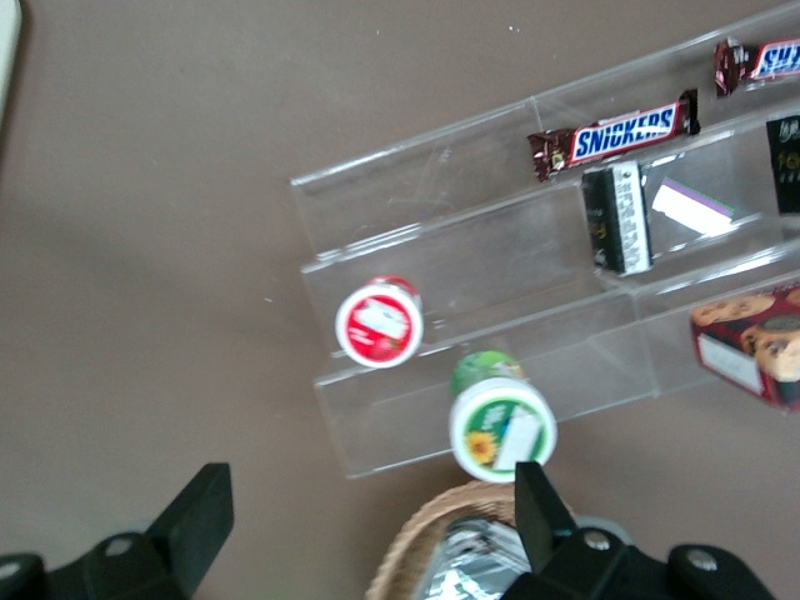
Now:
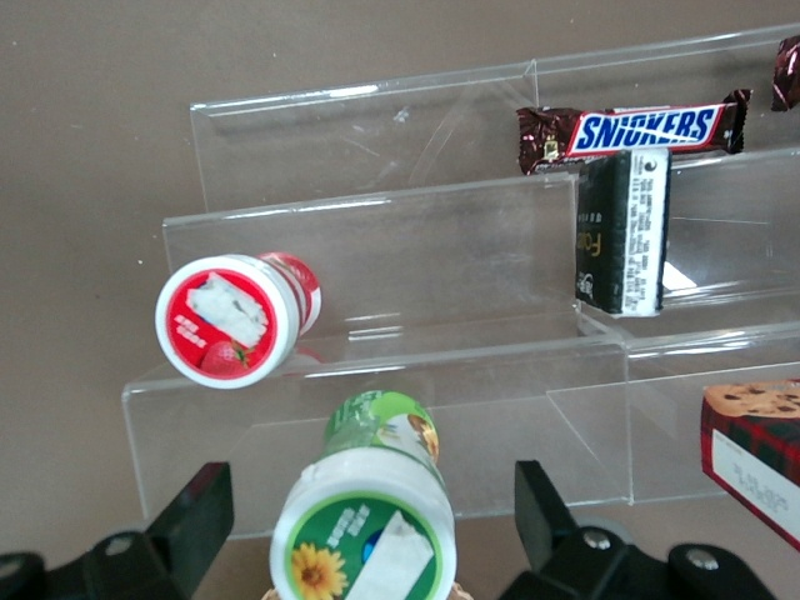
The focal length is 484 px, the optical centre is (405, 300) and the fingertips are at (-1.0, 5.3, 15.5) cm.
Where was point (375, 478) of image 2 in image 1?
[500, 390]
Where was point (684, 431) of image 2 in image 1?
[683, 342]
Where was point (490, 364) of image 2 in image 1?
[547, 321]
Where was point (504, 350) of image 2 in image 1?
[553, 311]
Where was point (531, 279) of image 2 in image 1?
[562, 258]
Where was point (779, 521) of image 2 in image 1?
[739, 381]
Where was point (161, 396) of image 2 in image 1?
[340, 384]
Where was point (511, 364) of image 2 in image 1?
[560, 318]
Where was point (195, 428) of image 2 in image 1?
[364, 400]
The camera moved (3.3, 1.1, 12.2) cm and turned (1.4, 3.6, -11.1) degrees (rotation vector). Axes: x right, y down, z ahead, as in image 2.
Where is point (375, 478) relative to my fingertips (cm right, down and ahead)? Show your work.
Same point in image 1: (500, 390)
Lens distortion: small
With the camera's turn undone = (500, 390) rotated by (-1.4, -3.6, 11.1) degrees = (449, 415)
Shift in x = 449 - 375 = 74 px
Pixels from centre = 449 - 405 = 44 px
Depth = (focal length * move right - pixels from centre * move ahead) / shift = (484 * 3.3 - 44 * 12.2) / 74 = (1597.2 - 536.8) / 74 = 1060.4 / 74 = 14.3 cm
Right of the camera = (x - centre x) * depth / focal length = (375 - 405) * 14.3 / 484 = -0.9 cm
Down from the camera = (y - centre y) * depth / focal length = (478 - 300) * 14.3 / 484 = 5.3 cm
Offset = (right, down, depth) - fingertips = (-0.9, 5.3, 14.3) - (-1.0, 5.3, 15.5) = (0.1, 0.0, -1.2) cm
Between the fingers? yes
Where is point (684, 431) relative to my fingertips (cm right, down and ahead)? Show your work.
Same point in image 1: (683, 342)
Lens distortion: small
With the camera's turn undone = (683, 342) rotated by (-1.4, -3.6, 11.1) degrees = (631, 401)
Shift in x = 631 - 684 = -53 px
Pixels from centre = 631 - 405 = 226 px
Depth = (focal length * move right - pixels from centre * move ahead) / shift = (484 * 3.3 - 226 * 12.2) / (-53) = (1597.2 - 2757.2) / (-53) = -1160 / (-53) = 21.9 cm
Right of the camera: about 12.8 cm
Down from the camera: about 6.0 cm
Offset = (right, down, depth) - fingertips = (12.8, 6.0, 21.9) - (-1.0, 5.3, 15.5) = (13.8, 0.7, 6.4) cm
Between the fingers? no
